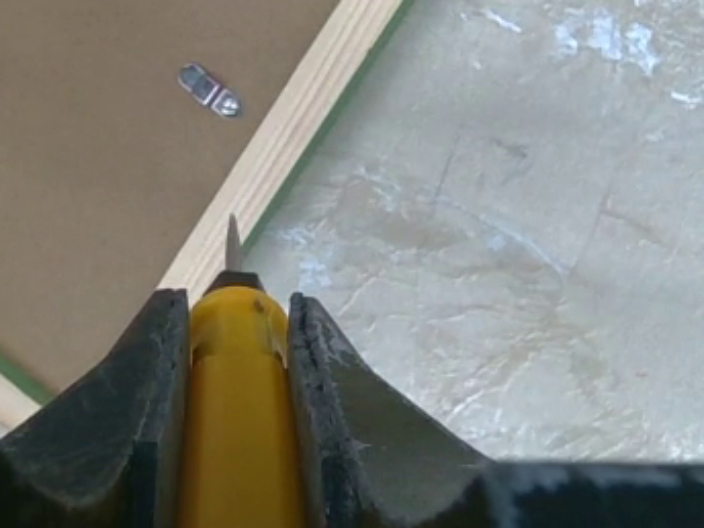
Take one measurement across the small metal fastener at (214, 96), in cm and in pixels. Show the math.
Physical size ≈ 2.2 cm
Edges: (182, 68), (236, 115)
Apparent size = √((236 − 182)² + (115 − 68)²) = 72 px
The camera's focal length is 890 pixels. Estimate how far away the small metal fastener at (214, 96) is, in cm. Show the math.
Distance = focal length × physical size ÷ apparent size = 890 × 2.2 ÷ 72 = 27.2 cm
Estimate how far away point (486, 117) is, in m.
0.265
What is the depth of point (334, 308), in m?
0.281
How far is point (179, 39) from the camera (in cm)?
27.8
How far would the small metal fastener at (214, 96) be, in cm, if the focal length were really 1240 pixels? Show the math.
Distance = focal length × physical size ÷ apparent size = 1240 × 2.2 ÷ 72 = 37.9 cm
